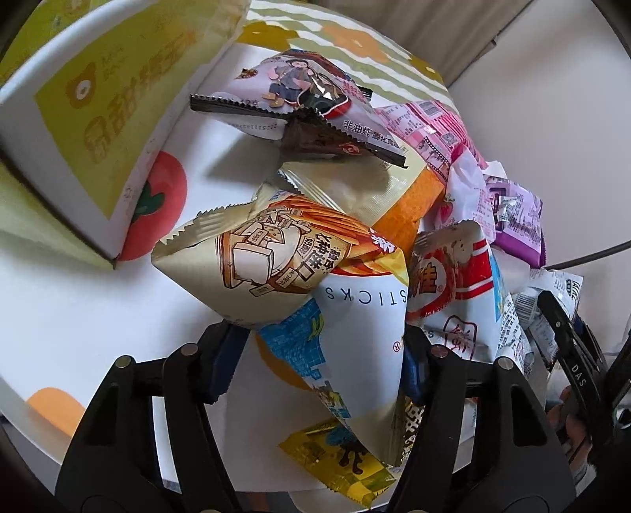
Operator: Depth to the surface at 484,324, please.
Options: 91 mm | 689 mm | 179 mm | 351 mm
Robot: 91 mm
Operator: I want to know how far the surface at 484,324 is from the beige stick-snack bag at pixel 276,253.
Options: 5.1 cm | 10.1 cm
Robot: 10.1 cm
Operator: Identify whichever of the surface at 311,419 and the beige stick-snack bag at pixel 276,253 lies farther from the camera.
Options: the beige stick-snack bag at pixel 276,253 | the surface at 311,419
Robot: the surface at 311,419
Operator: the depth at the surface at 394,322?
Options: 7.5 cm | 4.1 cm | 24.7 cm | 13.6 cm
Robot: 7.5 cm
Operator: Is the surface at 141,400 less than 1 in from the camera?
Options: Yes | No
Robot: No
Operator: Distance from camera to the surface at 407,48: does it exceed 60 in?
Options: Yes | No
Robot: No
